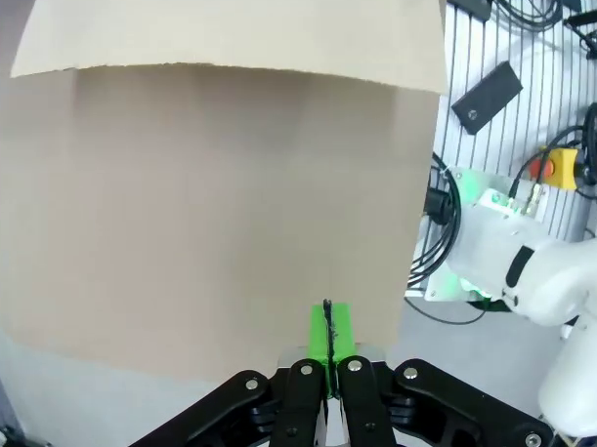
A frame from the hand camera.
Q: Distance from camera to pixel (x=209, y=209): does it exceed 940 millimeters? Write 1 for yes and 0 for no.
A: 0
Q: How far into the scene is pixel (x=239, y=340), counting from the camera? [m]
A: Depth: 0.428 meters.
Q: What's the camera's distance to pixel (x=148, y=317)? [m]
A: Around 0.408 meters.
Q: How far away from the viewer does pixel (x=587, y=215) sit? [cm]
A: Somewhere near 59.3 centimeters.
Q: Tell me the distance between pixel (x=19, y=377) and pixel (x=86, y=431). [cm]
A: The distance is about 46.8 centimeters.
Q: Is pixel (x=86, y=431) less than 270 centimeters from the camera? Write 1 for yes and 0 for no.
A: 1
